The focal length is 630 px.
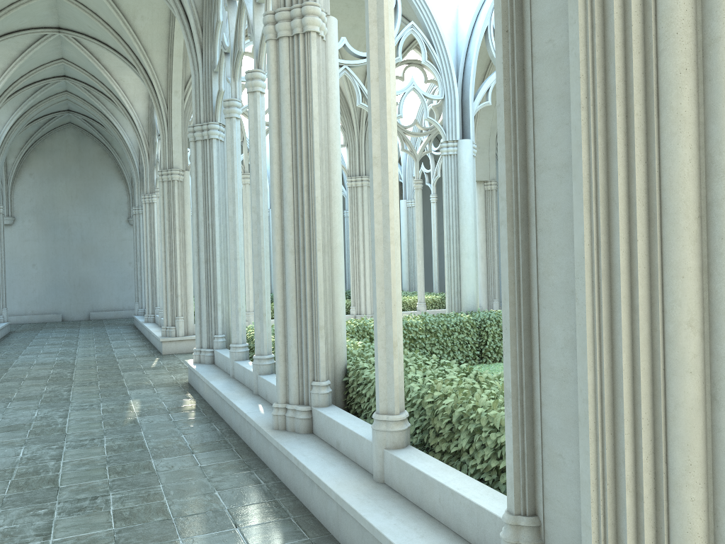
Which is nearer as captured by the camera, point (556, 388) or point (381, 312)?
point (556, 388)

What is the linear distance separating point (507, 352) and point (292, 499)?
301 centimetres

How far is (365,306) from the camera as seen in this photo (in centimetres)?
1581

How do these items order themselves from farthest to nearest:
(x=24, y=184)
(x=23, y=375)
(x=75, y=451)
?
1. (x=24, y=184)
2. (x=23, y=375)
3. (x=75, y=451)

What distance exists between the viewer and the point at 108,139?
24.4 metres

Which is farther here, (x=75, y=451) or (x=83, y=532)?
(x=75, y=451)

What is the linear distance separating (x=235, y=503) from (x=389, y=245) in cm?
236

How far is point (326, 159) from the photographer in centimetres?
558

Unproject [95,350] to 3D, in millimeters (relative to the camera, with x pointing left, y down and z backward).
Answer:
(6242, 1848, -14701)

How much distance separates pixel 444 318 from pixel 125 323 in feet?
52.0

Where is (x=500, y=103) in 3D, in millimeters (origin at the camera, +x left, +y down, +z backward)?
(-538, -654, -2441)

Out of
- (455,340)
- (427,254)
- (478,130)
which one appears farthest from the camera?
(427,254)

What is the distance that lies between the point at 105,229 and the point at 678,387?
2599 cm

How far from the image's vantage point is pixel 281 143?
18.3 ft

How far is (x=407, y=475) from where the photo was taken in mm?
3818

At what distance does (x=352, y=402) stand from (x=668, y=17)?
14.3 feet

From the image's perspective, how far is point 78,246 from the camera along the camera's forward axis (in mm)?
24888

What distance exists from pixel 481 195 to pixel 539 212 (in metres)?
15.3

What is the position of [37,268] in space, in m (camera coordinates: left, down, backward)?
(12.56, -0.15, -24.30)

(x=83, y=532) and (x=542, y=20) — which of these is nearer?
(x=542, y=20)

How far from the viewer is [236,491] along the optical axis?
16.6ft

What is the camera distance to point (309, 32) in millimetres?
5415

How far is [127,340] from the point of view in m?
16.9
